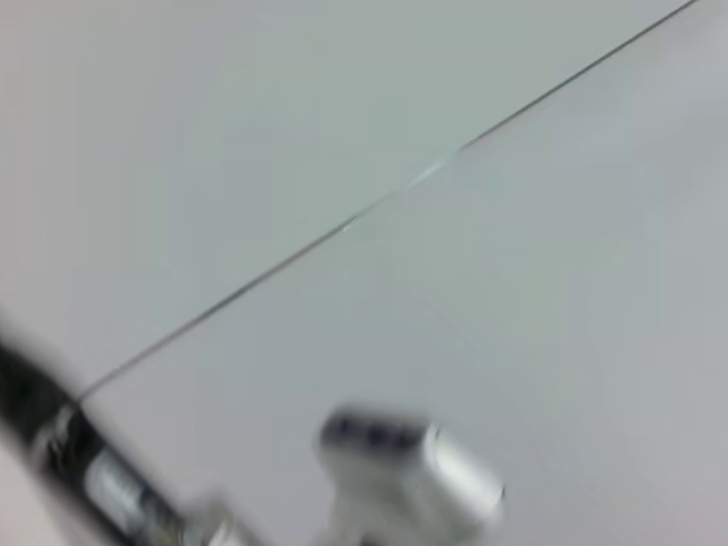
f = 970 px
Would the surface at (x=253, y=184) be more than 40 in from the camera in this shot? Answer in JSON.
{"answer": false}

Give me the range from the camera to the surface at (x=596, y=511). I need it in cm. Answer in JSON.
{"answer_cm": 68.4}

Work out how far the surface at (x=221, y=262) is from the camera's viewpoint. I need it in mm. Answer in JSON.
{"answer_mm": 666}

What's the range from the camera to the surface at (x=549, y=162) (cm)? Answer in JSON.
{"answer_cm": 67.7}

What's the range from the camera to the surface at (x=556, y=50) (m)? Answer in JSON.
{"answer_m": 0.675}

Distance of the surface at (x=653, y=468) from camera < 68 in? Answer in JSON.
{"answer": true}

